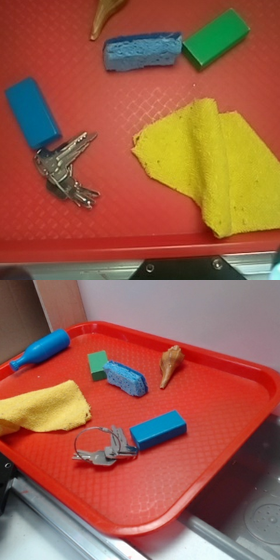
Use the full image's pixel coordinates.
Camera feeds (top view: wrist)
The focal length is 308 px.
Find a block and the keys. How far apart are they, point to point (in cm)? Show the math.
Block: pixel (33, 113), depth ≈ 27.6 cm
Keys: pixel (65, 168), depth ≈ 27.8 cm
Offset in the image plane ≈ 5.9 cm
Depth offset = 27.8 − 27.6 = 0.2 cm
Total distance = √(offset in the image plane² + depth offset²) = √(5.9² + 0.2²) = 5.9 cm
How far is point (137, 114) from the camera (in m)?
0.289
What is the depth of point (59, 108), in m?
0.288
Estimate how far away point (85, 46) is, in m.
0.292
